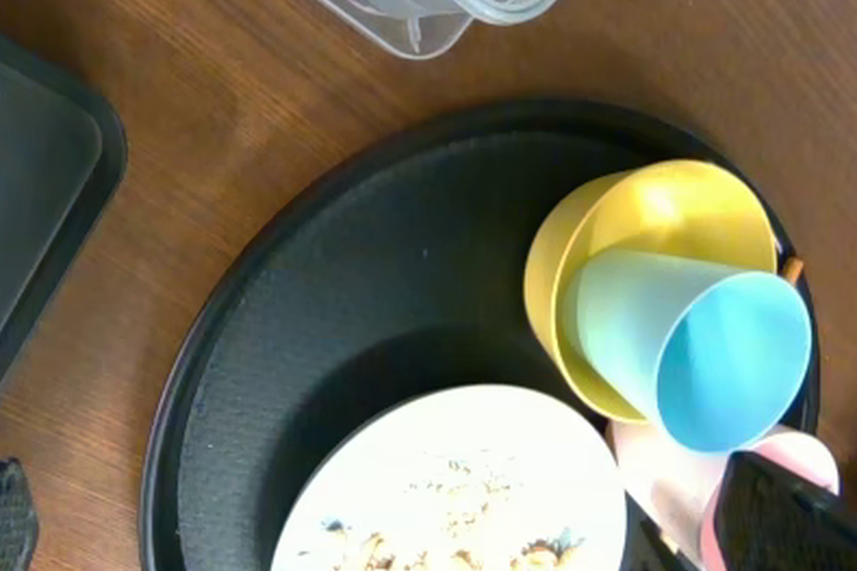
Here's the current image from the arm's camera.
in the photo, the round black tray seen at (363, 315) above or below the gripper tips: above
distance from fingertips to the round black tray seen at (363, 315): 9 in
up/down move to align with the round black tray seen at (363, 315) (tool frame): down 4 in
